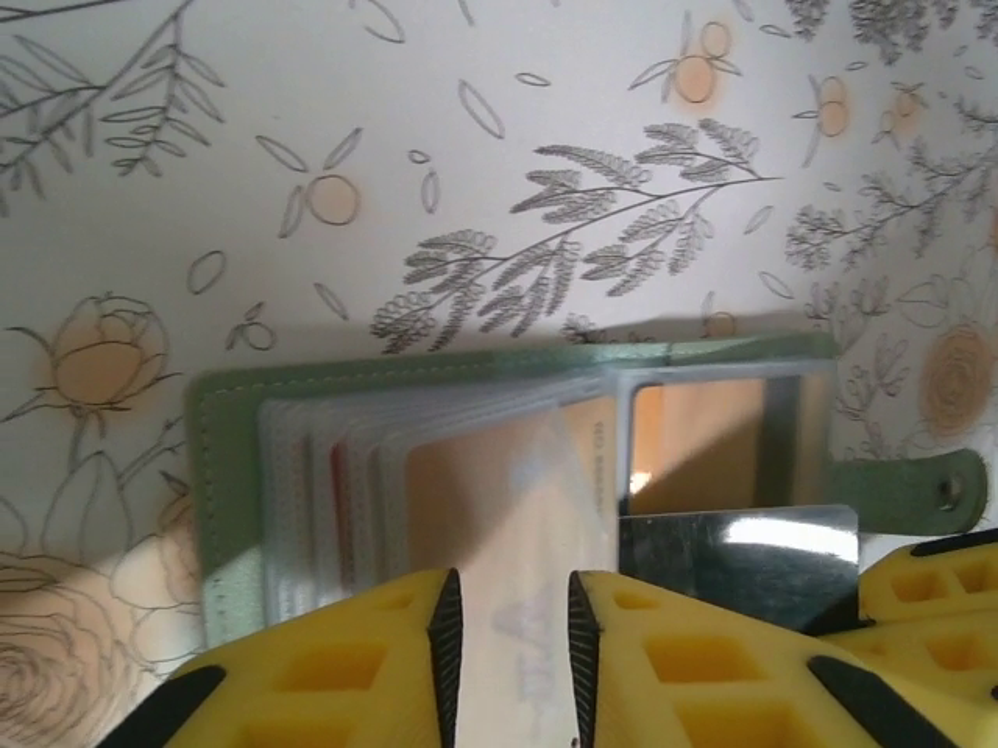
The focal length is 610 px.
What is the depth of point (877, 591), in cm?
14.1
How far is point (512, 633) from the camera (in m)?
0.118
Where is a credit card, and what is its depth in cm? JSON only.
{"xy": [733, 546], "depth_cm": 13.4}
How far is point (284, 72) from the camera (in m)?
0.106
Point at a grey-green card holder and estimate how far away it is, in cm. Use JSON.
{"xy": [220, 499], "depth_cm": 11.1}
